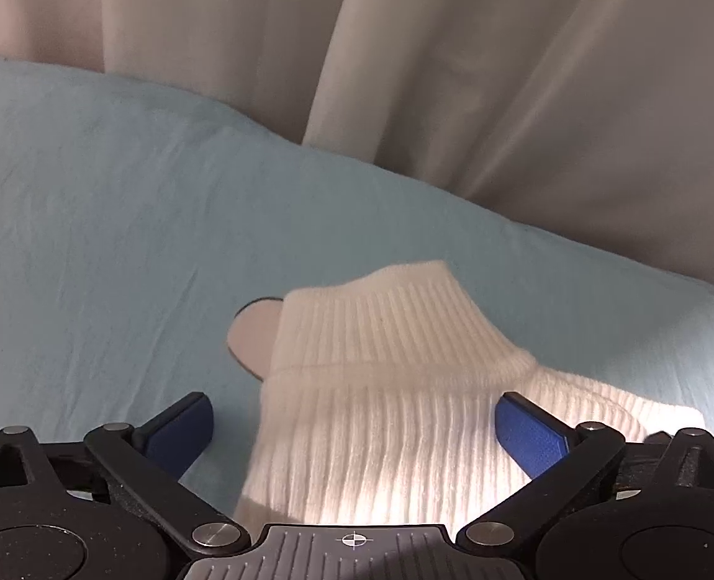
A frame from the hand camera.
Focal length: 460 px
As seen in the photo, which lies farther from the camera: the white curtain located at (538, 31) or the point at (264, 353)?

The white curtain located at (538, 31) sits farther back.

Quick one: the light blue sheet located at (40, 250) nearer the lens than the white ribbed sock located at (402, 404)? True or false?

false

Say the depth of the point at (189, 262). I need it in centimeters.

Roughly 20.2 cm from the viewpoint.

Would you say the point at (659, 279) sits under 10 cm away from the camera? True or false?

false

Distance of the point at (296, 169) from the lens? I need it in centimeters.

It's 25.7 cm away.

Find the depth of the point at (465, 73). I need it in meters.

0.303 m or so.

